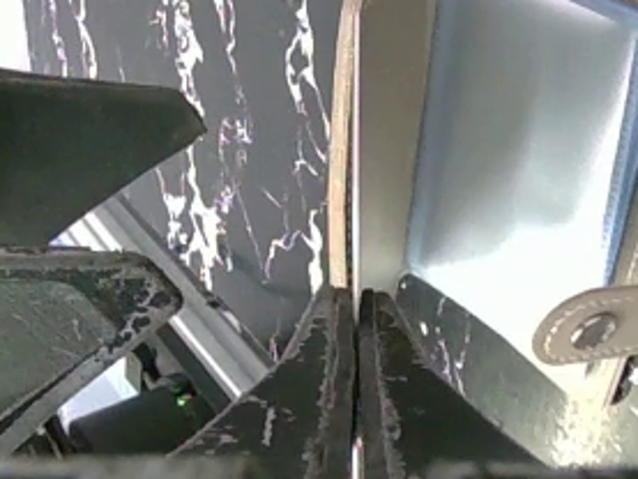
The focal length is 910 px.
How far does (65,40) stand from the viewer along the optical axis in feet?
1.727

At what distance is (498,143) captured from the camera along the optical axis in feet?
0.639

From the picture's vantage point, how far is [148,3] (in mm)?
409

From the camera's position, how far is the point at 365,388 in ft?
0.333

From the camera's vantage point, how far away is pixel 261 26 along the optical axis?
12.83 inches

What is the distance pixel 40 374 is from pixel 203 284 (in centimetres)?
28.3

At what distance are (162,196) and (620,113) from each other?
321mm

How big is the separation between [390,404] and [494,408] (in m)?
0.185

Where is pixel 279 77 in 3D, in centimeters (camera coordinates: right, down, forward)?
(-1.4, -5.9, 32.5)

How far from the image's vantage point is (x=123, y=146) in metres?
0.243

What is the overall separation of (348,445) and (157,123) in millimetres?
168

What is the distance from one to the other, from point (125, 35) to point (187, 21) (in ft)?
0.259

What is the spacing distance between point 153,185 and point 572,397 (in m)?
0.283

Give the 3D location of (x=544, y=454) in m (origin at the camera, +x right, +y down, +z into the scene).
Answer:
(0.064, 0.061, 0.257)

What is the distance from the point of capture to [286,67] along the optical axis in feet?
1.049

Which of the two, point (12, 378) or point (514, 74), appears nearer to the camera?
point (12, 378)

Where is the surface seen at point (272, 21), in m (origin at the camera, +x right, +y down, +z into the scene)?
(-0.016, -0.077, 0.319)

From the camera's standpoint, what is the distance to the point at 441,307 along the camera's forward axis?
280 millimetres

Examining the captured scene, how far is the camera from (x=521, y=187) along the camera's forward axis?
0.645 ft
